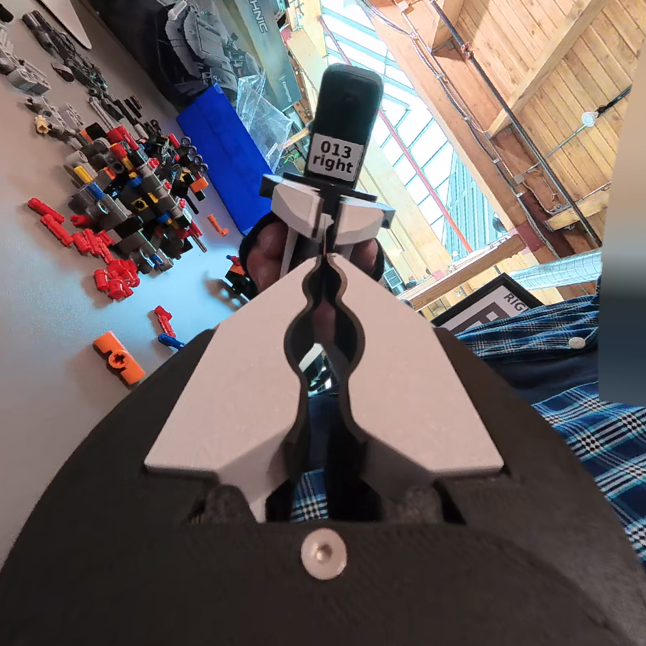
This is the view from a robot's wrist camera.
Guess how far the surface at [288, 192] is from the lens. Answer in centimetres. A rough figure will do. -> 19 centimetres.
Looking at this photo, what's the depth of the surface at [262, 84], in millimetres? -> 645 millimetres.
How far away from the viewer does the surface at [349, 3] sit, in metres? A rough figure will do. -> 4.16 metres.
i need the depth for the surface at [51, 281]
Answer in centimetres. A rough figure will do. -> 16 centimetres.
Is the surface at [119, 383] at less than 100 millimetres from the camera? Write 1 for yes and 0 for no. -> 0
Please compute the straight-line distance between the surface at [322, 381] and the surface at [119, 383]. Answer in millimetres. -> 2229 millimetres.
